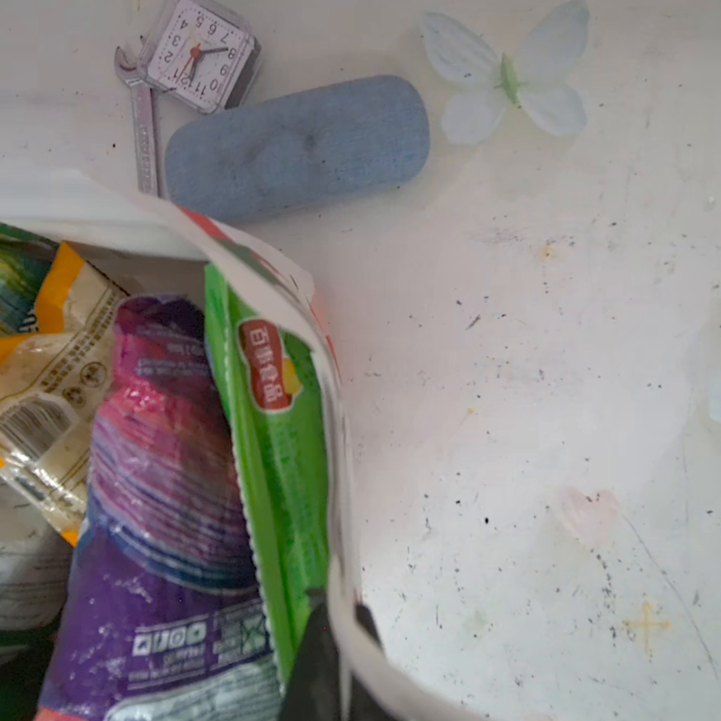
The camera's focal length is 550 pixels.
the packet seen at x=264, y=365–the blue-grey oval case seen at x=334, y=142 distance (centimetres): 22.1
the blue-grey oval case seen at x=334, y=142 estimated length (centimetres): 15.7
